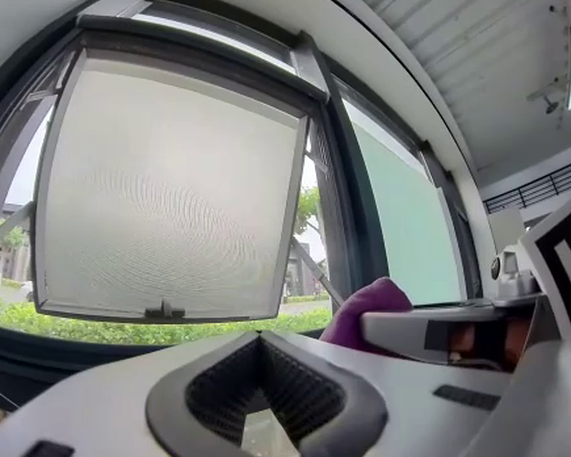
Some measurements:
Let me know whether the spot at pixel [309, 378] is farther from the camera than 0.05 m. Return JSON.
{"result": true}

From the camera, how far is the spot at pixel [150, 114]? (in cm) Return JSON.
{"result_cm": 41.5}

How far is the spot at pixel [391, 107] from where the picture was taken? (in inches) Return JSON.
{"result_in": 53.0}

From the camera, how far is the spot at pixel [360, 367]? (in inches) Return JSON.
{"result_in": 2.6}

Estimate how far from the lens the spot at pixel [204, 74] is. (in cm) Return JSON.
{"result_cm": 45.8}

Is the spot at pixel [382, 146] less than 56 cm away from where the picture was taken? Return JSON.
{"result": false}

